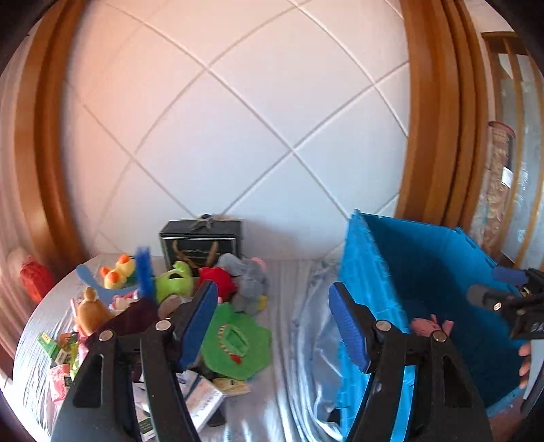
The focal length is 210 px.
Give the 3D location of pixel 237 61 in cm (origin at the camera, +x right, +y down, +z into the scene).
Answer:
(-10.9, -55.5, 51.6)

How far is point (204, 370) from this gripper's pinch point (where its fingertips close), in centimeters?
39.5

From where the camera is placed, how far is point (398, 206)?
2.260 feet

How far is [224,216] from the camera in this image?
0.755m

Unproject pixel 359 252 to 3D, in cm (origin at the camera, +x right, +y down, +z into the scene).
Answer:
(18.8, 4.8, 41.4)

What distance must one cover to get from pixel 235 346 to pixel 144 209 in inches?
24.23

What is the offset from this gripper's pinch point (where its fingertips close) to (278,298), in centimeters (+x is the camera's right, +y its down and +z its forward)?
(2.3, 18.2, 50.7)

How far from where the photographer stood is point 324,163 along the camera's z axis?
0.690 m

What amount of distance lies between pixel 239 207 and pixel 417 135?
0.692 metres

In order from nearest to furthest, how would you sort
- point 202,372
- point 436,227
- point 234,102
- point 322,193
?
point 202,372
point 436,227
point 234,102
point 322,193

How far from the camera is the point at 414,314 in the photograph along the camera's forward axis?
52.9 centimetres

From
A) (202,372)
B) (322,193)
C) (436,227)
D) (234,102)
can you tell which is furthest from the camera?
(322,193)

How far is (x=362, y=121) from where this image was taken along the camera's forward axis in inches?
24.57

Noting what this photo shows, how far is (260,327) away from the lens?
529mm

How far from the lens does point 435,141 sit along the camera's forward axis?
53.5 centimetres

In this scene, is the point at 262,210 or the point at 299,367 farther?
the point at 262,210

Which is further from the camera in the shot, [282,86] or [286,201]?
[286,201]

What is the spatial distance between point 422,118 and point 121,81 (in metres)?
1.097

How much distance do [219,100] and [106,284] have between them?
72.9 centimetres

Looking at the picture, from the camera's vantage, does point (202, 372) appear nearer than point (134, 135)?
Yes

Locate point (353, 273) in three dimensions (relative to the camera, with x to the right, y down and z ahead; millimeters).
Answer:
(180, 95, 425)

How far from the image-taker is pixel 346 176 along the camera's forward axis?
71.2 cm

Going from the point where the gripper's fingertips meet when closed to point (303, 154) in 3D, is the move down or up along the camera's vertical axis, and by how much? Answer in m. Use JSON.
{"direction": "up", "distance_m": 0.291}

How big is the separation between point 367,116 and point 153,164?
793mm

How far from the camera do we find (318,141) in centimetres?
65.5

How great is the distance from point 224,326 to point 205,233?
306mm

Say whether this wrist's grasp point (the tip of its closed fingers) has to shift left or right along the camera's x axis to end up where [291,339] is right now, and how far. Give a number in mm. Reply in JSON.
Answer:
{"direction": "right", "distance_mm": 54}
